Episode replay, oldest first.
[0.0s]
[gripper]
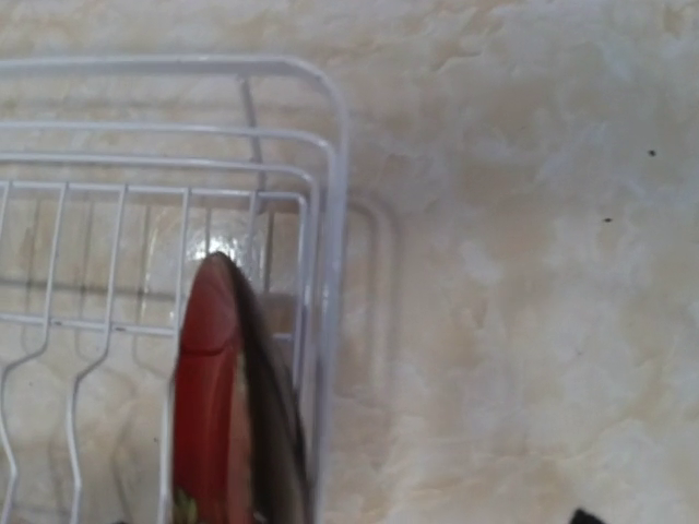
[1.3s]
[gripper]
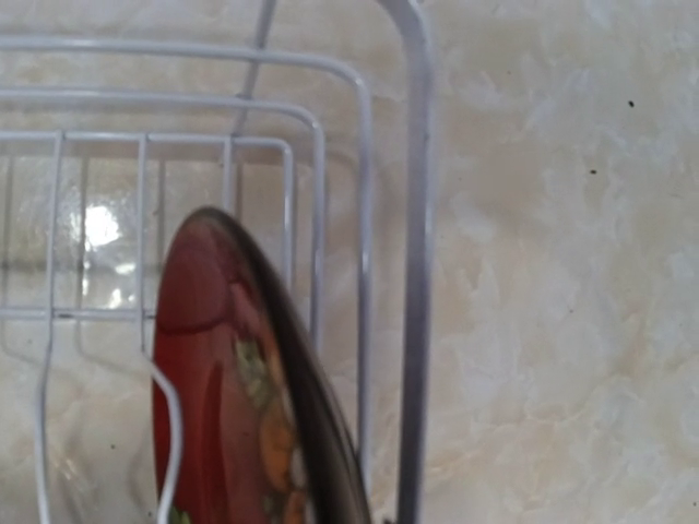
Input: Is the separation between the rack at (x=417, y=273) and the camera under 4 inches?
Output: no
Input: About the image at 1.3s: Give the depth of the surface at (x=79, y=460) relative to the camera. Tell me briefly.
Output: Depth: 7.7 inches.
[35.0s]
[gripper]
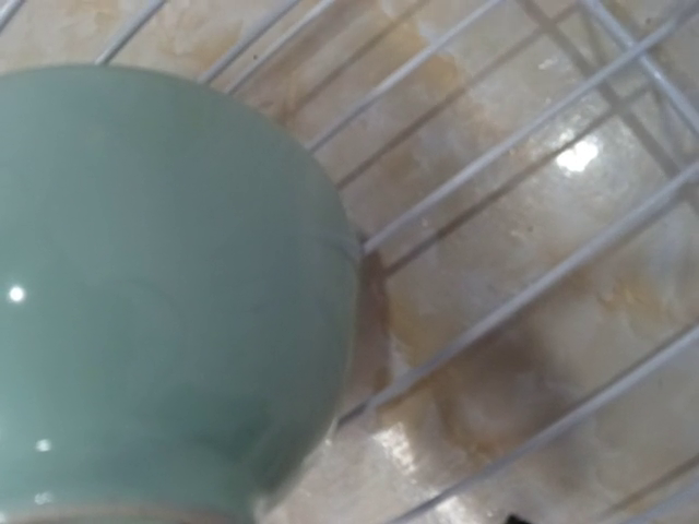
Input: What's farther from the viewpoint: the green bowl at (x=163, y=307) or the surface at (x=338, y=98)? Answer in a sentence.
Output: My answer is the surface at (x=338, y=98).
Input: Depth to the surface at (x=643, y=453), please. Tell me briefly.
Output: Somewhere near 5.3 inches.
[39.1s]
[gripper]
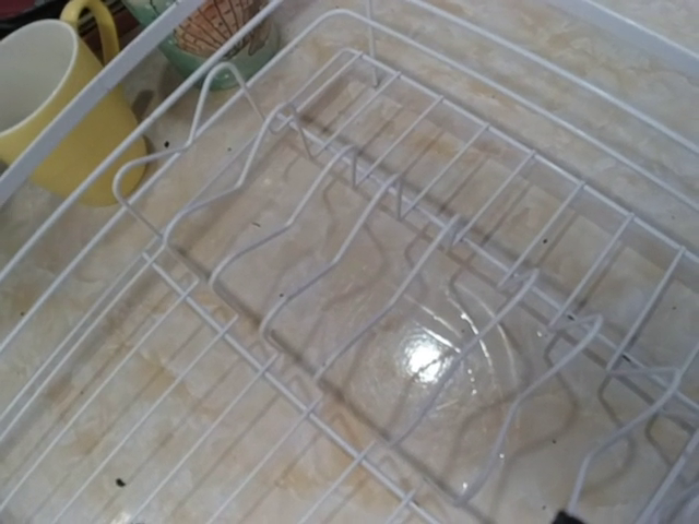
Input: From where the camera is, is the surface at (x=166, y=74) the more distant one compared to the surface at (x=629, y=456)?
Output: yes
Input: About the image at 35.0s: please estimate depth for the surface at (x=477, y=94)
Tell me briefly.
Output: Roughly 6.0 inches.
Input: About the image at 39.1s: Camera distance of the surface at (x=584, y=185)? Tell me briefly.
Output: 11.1 inches, roughly.
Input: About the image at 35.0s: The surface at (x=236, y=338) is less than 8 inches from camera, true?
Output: yes
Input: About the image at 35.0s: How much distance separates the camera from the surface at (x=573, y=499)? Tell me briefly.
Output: 5.5 inches.
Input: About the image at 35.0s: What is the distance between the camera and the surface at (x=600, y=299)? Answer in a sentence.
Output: It's 5.5 inches away.
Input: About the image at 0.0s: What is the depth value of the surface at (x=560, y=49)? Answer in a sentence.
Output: It's 10.8 inches away.
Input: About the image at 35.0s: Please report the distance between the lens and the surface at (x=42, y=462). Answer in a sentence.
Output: I'd estimate 2.6 inches.
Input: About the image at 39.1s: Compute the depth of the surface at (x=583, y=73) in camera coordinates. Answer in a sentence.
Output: The depth is 12.5 inches.
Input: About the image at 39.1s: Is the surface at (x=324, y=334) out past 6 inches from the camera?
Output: yes
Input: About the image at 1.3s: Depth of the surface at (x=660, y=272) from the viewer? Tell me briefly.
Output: Looks like 10.4 inches.
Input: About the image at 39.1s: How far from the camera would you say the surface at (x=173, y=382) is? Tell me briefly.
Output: Looks like 11.5 inches.
